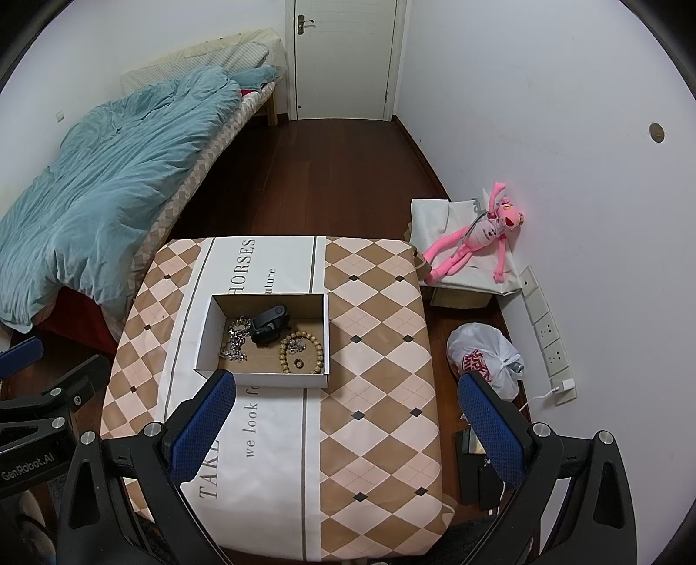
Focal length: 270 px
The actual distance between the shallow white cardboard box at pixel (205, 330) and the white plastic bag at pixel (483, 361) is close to 67 centimeters.
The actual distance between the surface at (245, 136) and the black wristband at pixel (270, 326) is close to 210 centimeters.
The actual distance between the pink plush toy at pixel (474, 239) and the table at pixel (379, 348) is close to 64 centimeters.
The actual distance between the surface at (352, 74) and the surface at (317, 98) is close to 38 centimeters.
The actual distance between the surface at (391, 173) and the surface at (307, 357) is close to 145 centimeters.
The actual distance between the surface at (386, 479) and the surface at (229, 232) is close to 119 centimeters.
